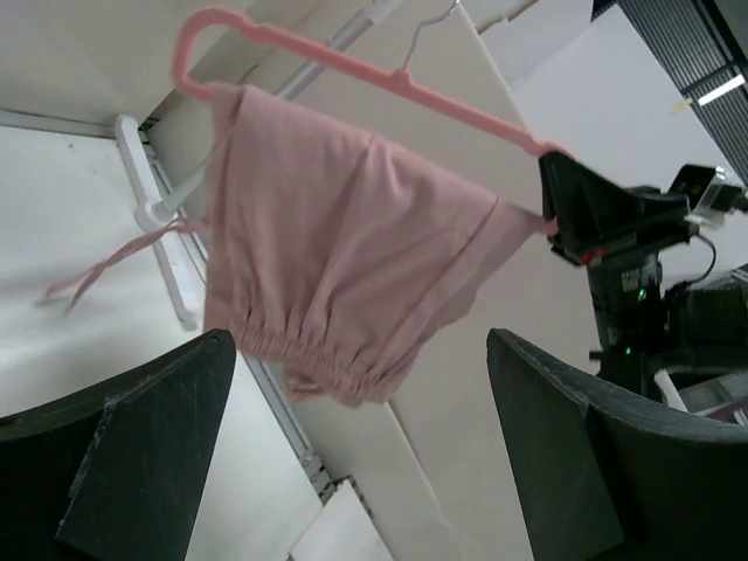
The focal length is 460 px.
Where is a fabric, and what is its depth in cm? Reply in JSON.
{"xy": [352, 248], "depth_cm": 36.7}
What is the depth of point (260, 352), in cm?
41.0
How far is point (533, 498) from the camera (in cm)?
10.7
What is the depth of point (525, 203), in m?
0.706
